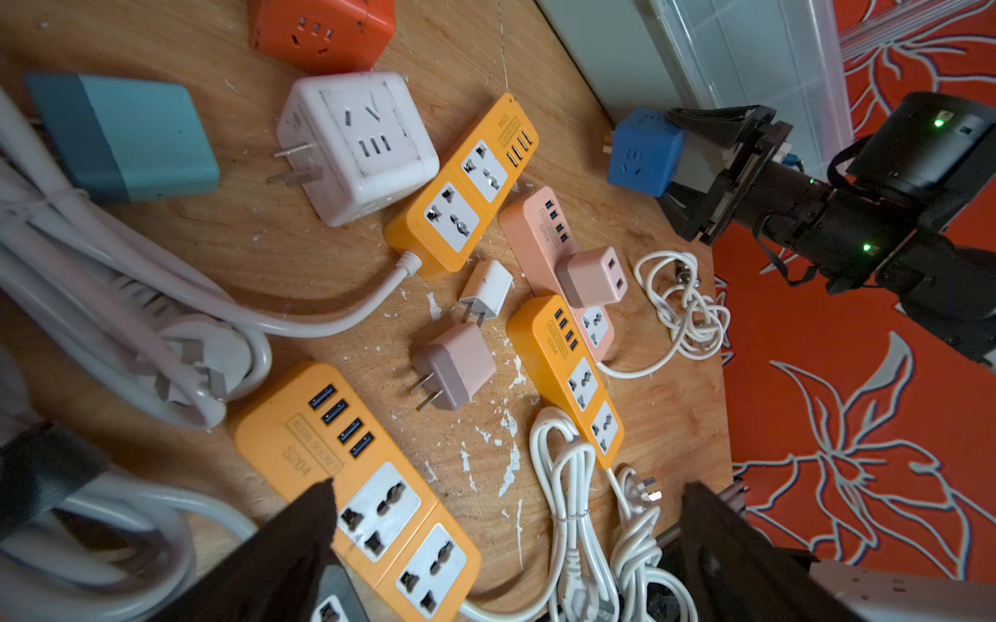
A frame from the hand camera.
Across and up/down, how far is the white charger @ 354,141 from where the TCP is pointing?
72 mm left and 77 mm up in the gripper's frame.
what's the side-to-side gap from the fingers to the orange socket strip @ 309,435
92 mm left or so.
How far do I need to slide sideways to line up with the plug @ 454,364?
Estimate: 32 mm left.
From the tips of the fingers, how far forward along the approach axis is the orange socket strip @ 309,435?
Approx. 57 mm.
If the hand keeps moving straight where it points, how far until the fingertips are level with the white charger @ 354,141?
Close to 120 mm.
